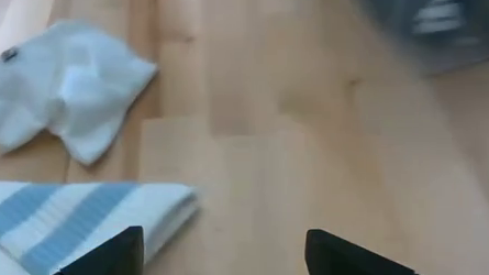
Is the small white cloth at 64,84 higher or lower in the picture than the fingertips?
higher
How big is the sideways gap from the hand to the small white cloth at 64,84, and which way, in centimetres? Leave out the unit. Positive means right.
-8.8
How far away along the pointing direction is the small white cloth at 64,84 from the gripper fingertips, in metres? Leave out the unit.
0.124
